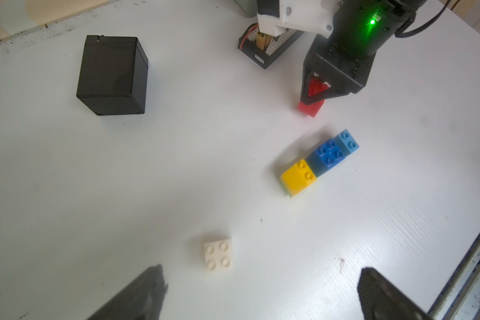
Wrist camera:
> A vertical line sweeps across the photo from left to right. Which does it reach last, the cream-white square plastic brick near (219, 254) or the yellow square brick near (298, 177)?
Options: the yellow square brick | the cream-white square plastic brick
the yellow square brick
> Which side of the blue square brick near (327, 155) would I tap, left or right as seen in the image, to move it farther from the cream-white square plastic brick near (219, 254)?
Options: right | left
left
